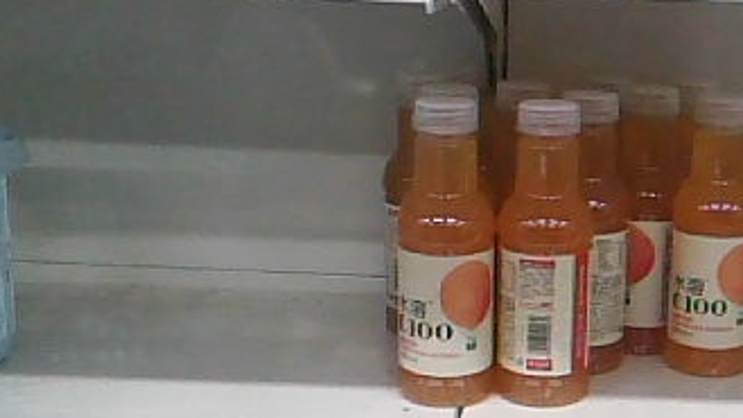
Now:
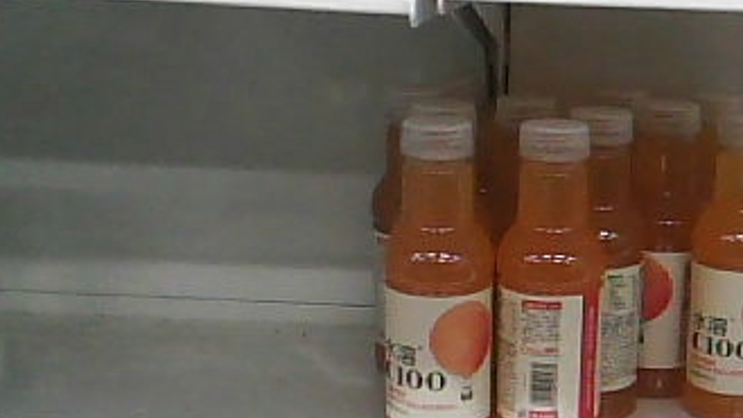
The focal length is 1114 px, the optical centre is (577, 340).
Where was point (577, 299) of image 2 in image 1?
[569, 258]
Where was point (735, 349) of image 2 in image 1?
[711, 307]
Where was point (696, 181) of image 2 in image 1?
[676, 158]
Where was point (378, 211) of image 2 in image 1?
[389, 186]
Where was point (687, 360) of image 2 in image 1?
[668, 318]
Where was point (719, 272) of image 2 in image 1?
[697, 237]
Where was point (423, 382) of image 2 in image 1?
[432, 333]
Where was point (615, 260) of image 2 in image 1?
[603, 227]
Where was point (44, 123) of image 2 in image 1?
[81, 108]
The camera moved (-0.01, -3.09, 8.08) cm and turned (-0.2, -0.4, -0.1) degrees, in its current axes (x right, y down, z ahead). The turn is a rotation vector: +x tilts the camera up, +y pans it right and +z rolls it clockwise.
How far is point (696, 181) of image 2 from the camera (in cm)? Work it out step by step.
Same point in image 1: (676, 158)
Lens distortion: small
Without the rotation = (676, 158) rotated by (0.2, 0.4, 0.1) degrees = (684, 154)
Parallax in y = 154 − 181 = -27 px
Pixels from centre = 154 − 340 = -186 px
Depth = (focal length × move down − pixels from centre × move ahead) ÷ parallax = (1114 × (-3.09) − (-186) × 8.08) ÷ (-27) = (-3442.26 − (-1502.88)) ÷ (-27) = -1939.38 ÷ (-27) = 71.8 cm
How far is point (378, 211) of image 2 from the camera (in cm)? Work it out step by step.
Same point in image 1: (389, 186)
Lens distortion: small
Without the rotation = (389, 186) rotated by (0.2, 0.4, 0.1) degrees = (397, 182)
Parallax in y = 182 − 211 = -29 px
Pixels from centre = 182 − 340 = -158 px
Depth = (focal length × move down − pixels from centre × move ahead) ÷ parallax = (1114 × (-3.09) − (-158) × 8.08) ÷ (-29) = (-3442.26 − (-1276.64)) ÷ (-29) = -2165.62 ÷ (-29) = 74.7 cm
